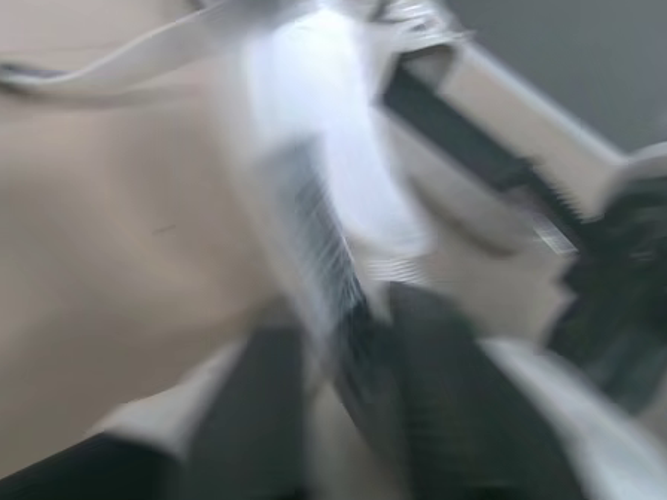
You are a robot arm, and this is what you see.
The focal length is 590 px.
Could you check if the spot at (x=353, y=293) is closer to the camera than 14 centimetres?
=> Yes
What's the range from the camera to the spot at (x=578, y=267)? Round it. Don't use digits.
=> Twenty-two centimetres
Tell which is farther away: the spot at (x=547, y=426) or the spot at (x=484, y=249).
=> The spot at (x=484, y=249)
Tell me how far into the scene the spot at (x=605, y=215) sits, measured from the camera. Round it. Don't use digits.
=> Twenty-two centimetres
